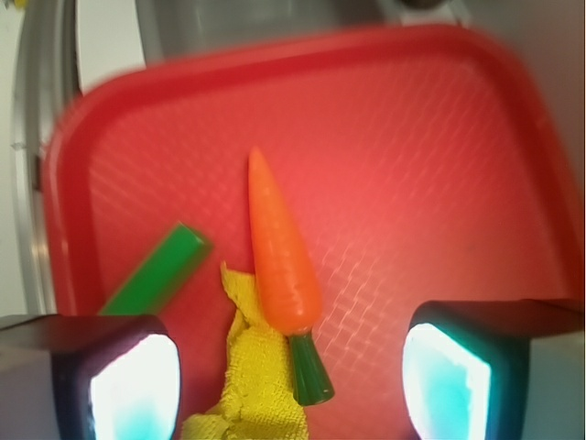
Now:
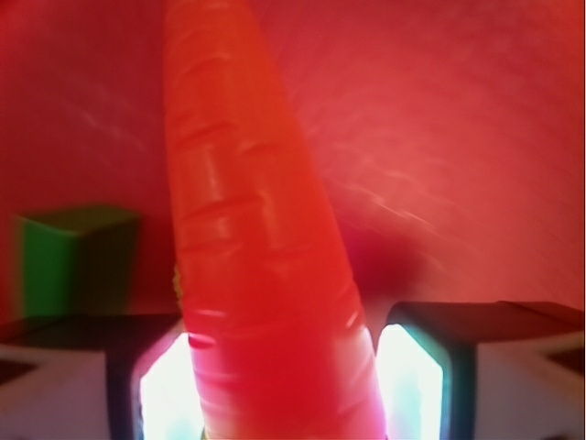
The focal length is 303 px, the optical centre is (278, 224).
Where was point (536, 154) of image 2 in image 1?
[437, 221]
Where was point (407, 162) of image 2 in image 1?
[359, 219]
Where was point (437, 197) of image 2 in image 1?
[376, 241]
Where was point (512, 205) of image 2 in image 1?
[423, 251]
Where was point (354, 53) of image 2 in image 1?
[332, 159]
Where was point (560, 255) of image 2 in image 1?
[460, 286]
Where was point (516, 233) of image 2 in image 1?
[427, 268]
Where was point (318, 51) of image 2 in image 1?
[313, 156]
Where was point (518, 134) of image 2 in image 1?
[425, 209]
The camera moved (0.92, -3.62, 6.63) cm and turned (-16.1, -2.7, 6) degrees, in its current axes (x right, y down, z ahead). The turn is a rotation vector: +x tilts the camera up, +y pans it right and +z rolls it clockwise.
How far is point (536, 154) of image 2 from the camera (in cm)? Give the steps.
Match in image 1: (437, 221)
Lens distortion: too large to triangulate
Depth by eye ≈ 10.0 cm
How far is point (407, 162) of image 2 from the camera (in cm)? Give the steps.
Match in image 1: (359, 219)
Lens distortion: small
With the camera's turn undone = (359, 219) rotated by (16.1, 2.7, -6) degrees = (373, 120)
Shift in y = 120 - 162 = -42 px
Pixels from centre = 120 - 224 = -104 px
Depth = (focal length * move down - pixels from centre * move ahead) / shift = (303 * (-3.62) - (-104) * 6.63) / (-42) = (-1096.86 - (-689.52)) / (-42) = -407.34 / (-42) = 9.7 cm
